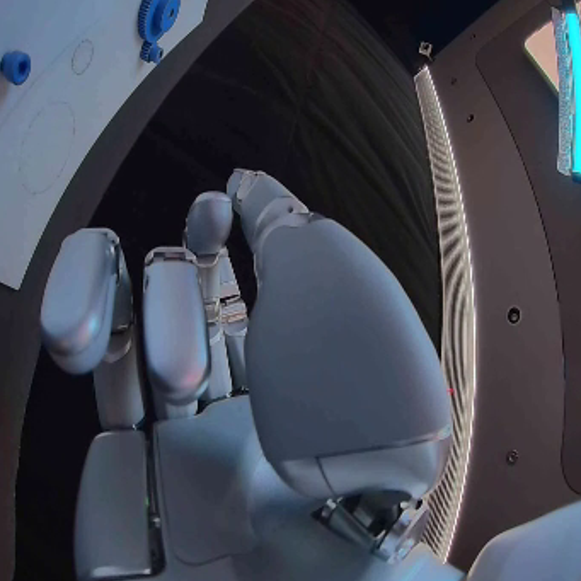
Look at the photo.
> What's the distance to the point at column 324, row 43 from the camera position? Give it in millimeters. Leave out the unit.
1091
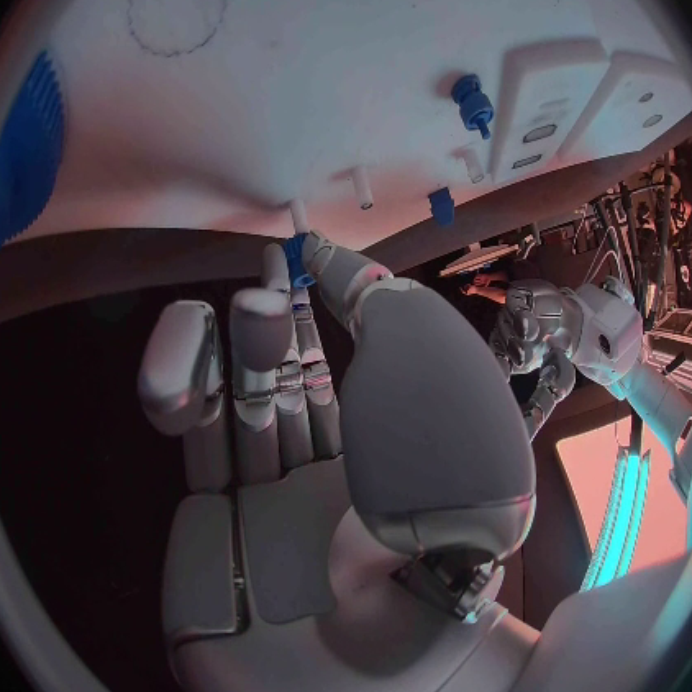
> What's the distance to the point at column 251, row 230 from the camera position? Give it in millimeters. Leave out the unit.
127
